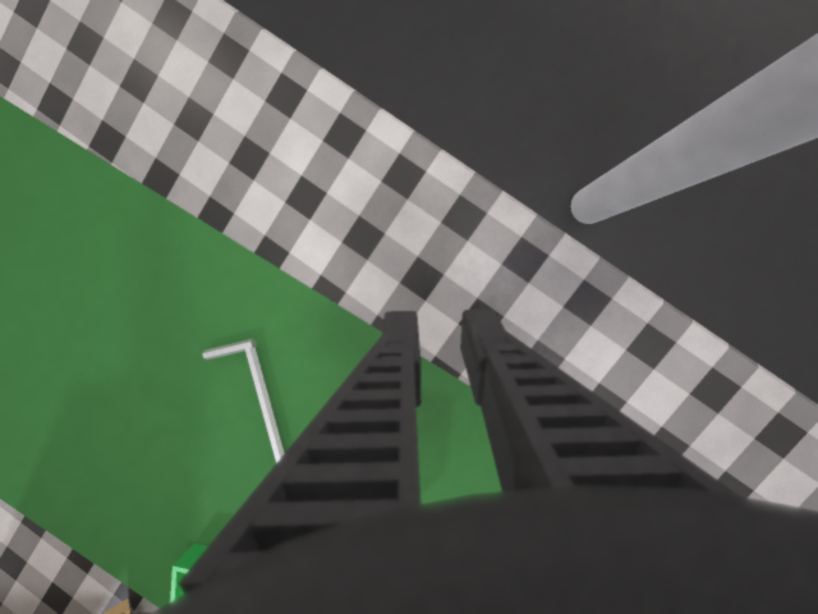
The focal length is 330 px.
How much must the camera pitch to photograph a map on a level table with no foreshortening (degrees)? 7°
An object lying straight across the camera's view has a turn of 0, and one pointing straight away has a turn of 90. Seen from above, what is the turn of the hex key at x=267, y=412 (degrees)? 76°
